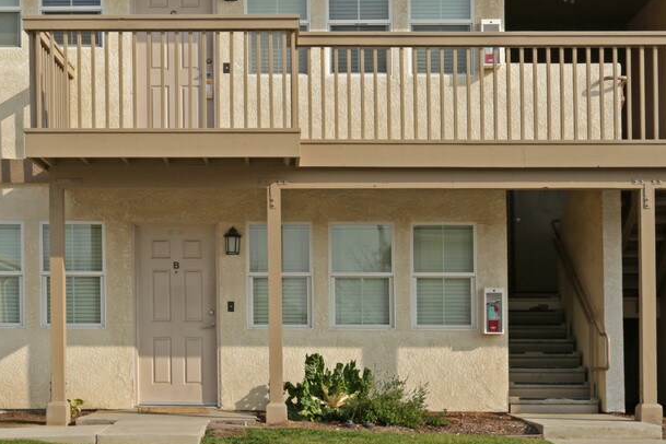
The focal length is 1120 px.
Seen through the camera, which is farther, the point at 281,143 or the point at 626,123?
the point at 626,123

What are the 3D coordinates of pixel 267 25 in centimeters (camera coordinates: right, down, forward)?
(-68, -203, 1151)

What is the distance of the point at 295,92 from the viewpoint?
11498 millimetres

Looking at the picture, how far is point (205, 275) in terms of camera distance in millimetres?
13516

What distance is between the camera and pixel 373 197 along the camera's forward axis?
528 inches

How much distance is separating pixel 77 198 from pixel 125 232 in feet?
2.37

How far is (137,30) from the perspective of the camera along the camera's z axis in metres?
11.4

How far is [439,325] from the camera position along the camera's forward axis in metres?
13.4

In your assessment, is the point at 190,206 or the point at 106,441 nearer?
the point at 106,441

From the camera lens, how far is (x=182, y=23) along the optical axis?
11513 millimetres

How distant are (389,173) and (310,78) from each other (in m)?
1.35

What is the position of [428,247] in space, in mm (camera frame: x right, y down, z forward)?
(1136, 304, 13474)

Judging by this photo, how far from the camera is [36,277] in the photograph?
13.3m

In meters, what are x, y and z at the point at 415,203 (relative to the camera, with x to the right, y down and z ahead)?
(0.98, -0.22, 13.41)

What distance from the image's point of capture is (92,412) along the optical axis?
13025mm

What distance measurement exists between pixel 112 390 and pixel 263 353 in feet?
5.96

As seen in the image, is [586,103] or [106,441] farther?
[586,103]

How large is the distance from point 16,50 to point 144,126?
1.94m

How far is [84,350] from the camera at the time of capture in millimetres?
13293

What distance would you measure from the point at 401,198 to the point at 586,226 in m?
2.47

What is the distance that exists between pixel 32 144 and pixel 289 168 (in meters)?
2.72
